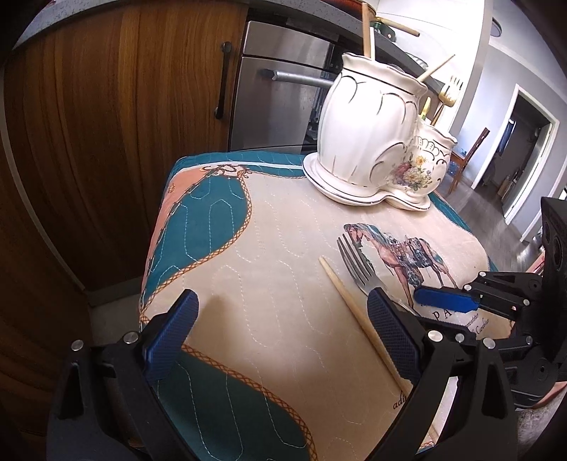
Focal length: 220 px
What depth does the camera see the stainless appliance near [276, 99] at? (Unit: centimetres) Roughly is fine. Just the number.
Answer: 40
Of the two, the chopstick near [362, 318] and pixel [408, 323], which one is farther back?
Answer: chopstick near [362, 318]
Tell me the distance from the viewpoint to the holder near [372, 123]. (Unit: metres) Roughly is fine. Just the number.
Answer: 0.15
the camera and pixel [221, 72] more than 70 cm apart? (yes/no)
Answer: No
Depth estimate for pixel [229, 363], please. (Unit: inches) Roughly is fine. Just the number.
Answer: 4
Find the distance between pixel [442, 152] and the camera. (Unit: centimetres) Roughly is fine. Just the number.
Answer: 18
